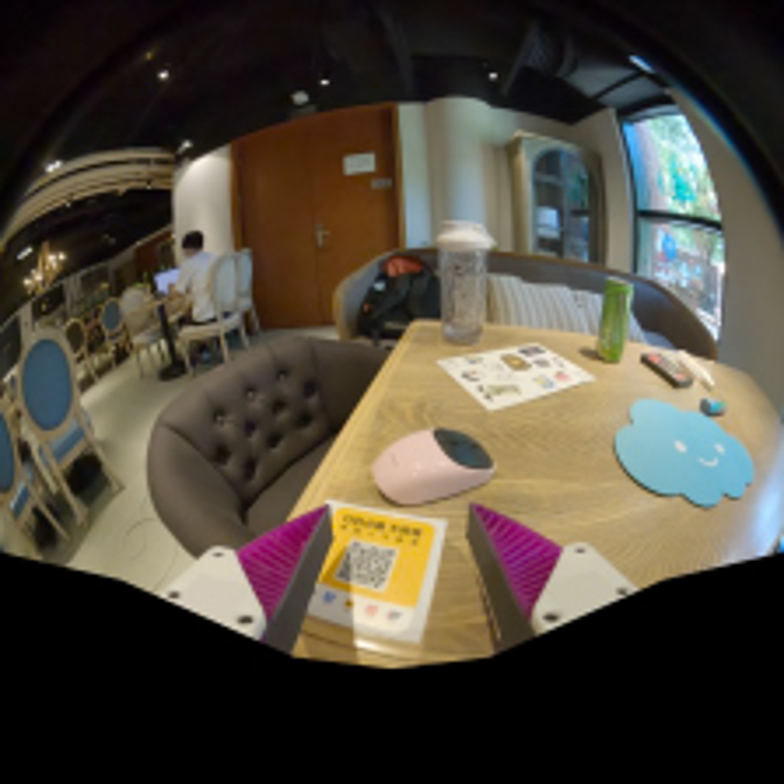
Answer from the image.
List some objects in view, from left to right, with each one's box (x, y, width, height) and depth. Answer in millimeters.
- brown leather armchair: [147, 336, 241, 220]; 547 mm
- blue upholstered chair: [178, 256, 70, 118]; 2116 mm
- wooden door: [231, 105, 168, 224]; 2613 mm
- blue upholstered chair: [234, 248, 28, 84]; 2526 mm
- yellow QR code card: [308, 500, 140, 140]; 187 mm
- black backpack: [357, 256, 84, 87]; 1349 mm
- pink computer mouse: [371, 427, 123, 77]; 236 mm
- clear plastic bottle: [438, 220, 56, 123]; 439 mm
- white paper sheet: [438, 343, 157, 67]; 413 mm
- striped cushion: [486, 273, 162, 70]; 1184 mm
- green bottle: [595, 276, 39, 88]; 422 mm

